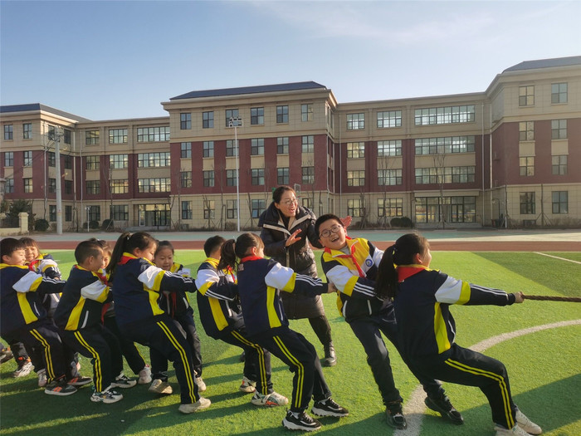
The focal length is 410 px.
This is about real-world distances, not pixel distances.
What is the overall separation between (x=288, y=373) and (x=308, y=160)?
114ft

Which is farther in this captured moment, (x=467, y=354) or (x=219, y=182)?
(x=219, y=182)

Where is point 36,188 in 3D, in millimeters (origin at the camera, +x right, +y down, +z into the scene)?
(-27151, -3100, 43906)

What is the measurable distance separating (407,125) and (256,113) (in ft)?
47.6

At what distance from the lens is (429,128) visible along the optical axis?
39.0 metres

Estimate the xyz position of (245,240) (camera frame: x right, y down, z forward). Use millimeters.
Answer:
(-370, 183, 3365)

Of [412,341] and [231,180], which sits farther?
[231,180]

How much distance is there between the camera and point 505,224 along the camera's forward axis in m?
32.9

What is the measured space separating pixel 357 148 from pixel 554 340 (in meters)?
37.1

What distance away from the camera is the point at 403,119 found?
39.4 meters

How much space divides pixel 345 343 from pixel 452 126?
37619mm

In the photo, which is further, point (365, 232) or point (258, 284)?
point (365, 232)

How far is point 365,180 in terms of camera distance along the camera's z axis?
4081cm

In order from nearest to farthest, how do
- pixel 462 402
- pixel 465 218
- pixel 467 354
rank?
1. pixel 467 354
2. pixel 462 402
3. pixel 465 218

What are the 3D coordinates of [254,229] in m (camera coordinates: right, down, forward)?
(-3.35, 1.08, 38.22)

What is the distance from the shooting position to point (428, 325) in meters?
2.90

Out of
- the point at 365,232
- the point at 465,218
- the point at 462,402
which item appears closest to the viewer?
the point at 462,402

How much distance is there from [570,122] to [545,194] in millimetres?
6178

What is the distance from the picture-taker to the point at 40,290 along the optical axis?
3.88 metres

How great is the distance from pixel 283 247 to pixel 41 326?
2.43 meters

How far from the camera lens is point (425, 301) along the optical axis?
2893 millimetres

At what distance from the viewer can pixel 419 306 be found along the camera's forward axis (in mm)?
2904

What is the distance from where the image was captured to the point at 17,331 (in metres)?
3.85
